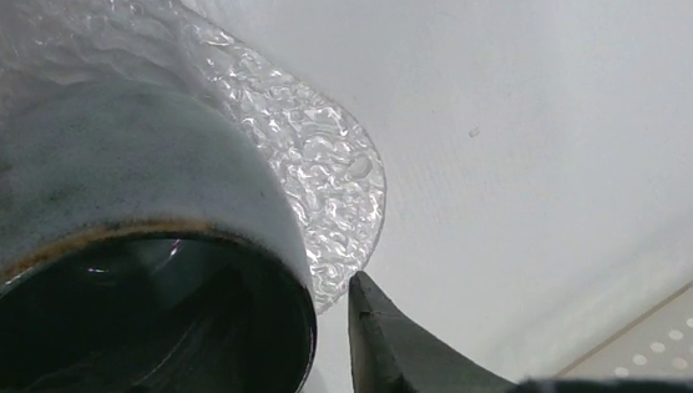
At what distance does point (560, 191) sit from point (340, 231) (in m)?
0.12

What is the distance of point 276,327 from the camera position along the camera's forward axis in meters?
0.13

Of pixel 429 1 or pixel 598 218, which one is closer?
pixel 429 1

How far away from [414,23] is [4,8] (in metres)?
0.13

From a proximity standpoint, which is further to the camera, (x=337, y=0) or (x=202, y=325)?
(x=337, y=0)

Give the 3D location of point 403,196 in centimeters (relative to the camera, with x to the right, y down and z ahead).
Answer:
(2.4, 0.0, 24.0)

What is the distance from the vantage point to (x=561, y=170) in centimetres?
27.4

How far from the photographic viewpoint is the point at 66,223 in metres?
0.09

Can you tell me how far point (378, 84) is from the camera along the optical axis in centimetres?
20.9

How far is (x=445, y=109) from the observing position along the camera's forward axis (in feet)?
0.75

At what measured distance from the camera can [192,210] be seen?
0.10 metres

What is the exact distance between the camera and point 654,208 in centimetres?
32.4

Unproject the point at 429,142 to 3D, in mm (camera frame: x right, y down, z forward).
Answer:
(34, -22, 232)

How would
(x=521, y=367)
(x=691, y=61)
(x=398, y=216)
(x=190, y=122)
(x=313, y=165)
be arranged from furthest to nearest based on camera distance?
(x=521, y=367), (x=691, y=61), (x=398, y=216), (x=313, y=165), (x=190, y=122)

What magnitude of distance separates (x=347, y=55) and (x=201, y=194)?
0.356ft

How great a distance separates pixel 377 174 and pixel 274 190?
0.329 ft

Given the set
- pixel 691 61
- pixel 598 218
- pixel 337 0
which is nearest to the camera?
pixel 337 0

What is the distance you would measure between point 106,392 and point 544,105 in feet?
0.75

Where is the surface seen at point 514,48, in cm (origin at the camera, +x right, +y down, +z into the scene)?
(6.8, -6.1, 22.8)

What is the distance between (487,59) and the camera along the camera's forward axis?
0.23 m

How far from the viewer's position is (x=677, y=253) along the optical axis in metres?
0.36

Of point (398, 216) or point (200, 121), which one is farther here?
point (398, 216)

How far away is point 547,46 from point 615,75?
0.05 meters
